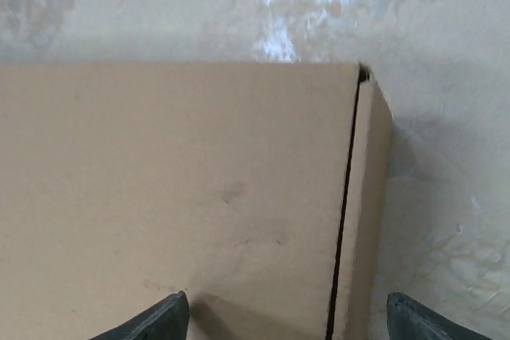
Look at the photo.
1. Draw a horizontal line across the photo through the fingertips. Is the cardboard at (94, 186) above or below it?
In the photo, the cardboard at (94, 186) is above the fingertips.
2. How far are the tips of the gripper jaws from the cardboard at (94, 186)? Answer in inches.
Something like 3.7 inches.
